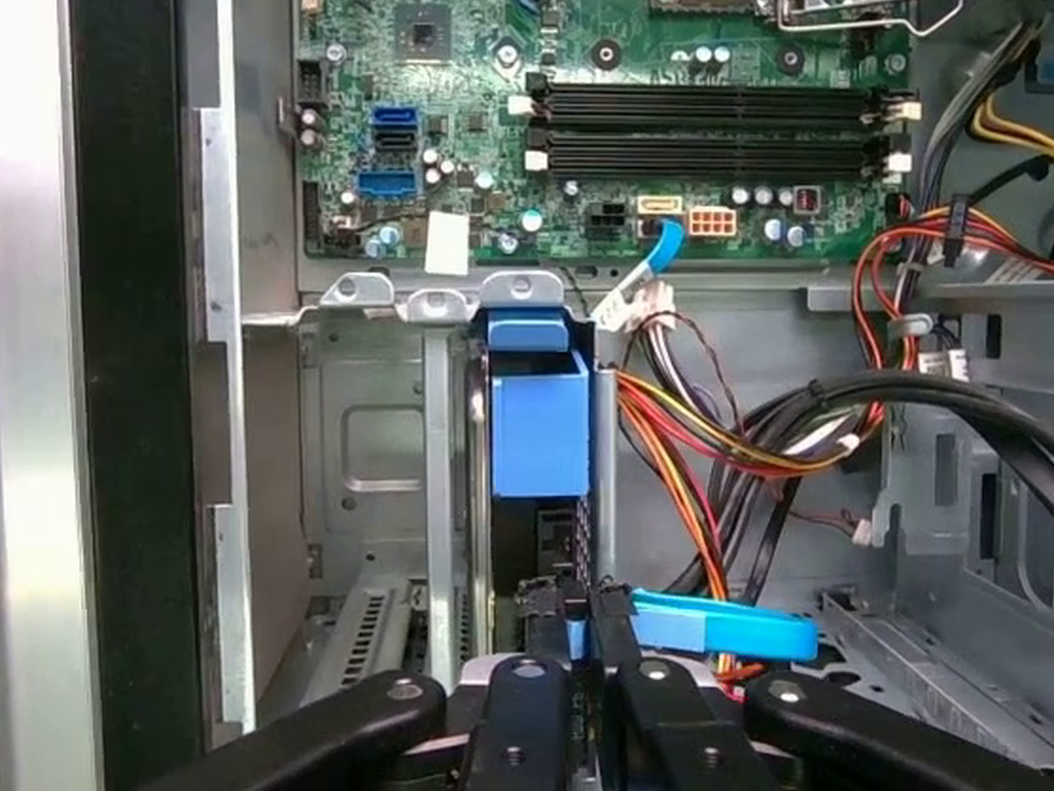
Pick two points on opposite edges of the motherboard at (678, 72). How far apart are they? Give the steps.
Actual size ≈ 24.5 cm
Opposite edges: (298, 72), (907, 72)
Apparent size = 907 - 298 = 609 px
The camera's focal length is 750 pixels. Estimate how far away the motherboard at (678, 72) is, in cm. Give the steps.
Depth = focal length × actual size / apparent size = 750 × 24.5 / 609 = 30.2 cm
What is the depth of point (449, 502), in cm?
16.5
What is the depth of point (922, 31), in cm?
29.6
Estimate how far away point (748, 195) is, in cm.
30.2
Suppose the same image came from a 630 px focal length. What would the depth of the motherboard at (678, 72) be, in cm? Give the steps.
Depth = focal length × actual size / apparent size = 630 × 24.5 / 609 = 25.3 cm
